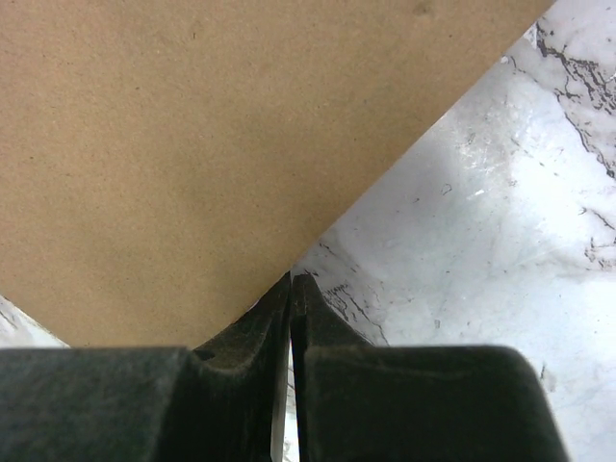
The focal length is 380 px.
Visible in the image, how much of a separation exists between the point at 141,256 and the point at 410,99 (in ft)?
0.257

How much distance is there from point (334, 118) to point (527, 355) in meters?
0.134

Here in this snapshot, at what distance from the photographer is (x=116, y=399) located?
31 millimetres

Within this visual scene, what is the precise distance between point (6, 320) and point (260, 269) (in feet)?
0.574

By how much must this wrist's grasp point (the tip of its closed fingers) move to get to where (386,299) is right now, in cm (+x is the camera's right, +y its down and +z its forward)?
(3.8, 0.9, 0.7)

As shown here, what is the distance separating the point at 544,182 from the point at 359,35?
9.1 cm

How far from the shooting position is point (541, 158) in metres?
0.128

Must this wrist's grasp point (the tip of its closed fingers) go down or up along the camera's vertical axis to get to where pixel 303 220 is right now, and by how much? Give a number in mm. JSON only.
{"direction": "up", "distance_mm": 21}

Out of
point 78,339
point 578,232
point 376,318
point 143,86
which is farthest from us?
point 376,318

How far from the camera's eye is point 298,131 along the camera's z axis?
87mm

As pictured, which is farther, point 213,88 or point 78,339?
point 78,339

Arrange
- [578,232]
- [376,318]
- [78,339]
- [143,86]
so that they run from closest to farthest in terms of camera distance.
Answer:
[143,86] < [78,339] < [578,232] < [376,318]

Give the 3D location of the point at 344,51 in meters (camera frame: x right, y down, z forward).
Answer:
(0.007, -0.039, 0.080)

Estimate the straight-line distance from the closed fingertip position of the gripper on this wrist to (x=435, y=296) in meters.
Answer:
0.058

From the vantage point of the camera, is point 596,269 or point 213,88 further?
point 596,269

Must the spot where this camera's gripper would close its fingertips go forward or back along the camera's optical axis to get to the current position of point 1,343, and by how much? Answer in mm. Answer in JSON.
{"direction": "forward", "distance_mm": 52}

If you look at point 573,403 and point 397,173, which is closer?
point 397,173

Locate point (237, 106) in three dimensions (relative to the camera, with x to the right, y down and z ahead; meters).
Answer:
(-0.016, -0.028, 0.085)

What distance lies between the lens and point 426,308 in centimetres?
15.5

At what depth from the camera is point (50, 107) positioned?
8.6cm

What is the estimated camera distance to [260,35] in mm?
79

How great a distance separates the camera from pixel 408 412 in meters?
0.031

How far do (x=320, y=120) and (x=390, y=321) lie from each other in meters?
0.102

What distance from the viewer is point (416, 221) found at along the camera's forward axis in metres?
0.143

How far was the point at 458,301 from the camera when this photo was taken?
0.152 meters

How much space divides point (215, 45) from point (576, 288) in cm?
15.0

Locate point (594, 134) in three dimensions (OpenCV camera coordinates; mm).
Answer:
(94, -32, 123)
